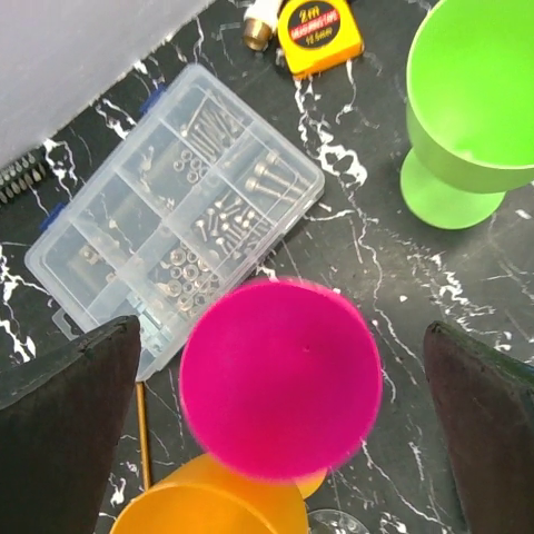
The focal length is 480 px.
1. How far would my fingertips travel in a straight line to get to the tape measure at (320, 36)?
286 millimeters
